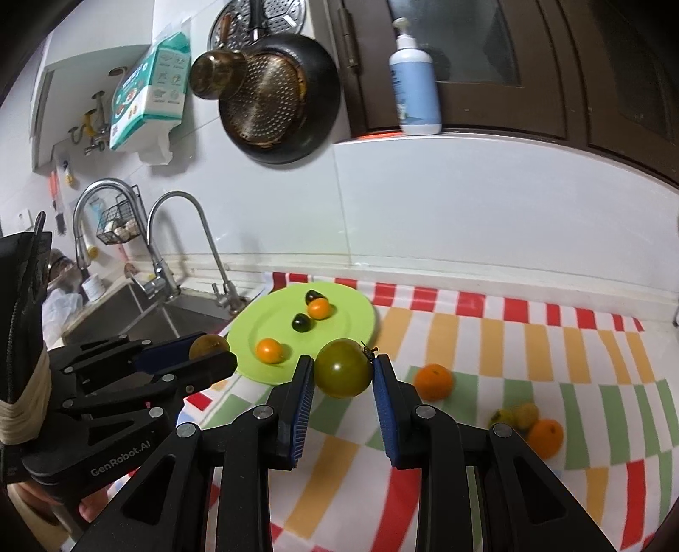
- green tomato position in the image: 343,367
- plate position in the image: 356,314
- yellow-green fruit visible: Yes
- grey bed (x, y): Not in frame
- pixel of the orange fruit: 434,382
